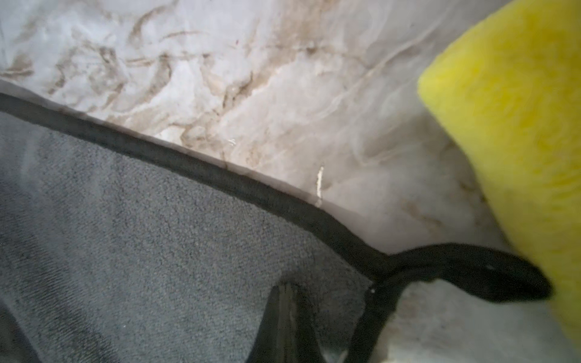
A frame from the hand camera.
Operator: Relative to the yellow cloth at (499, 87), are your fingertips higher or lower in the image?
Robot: The fingertips are lower in the image.
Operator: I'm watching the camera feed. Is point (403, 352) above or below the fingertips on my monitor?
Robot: Point (403, 352) appears below the fingertips in the 2D image.
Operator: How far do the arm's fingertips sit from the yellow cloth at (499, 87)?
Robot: 0.097 meters away.
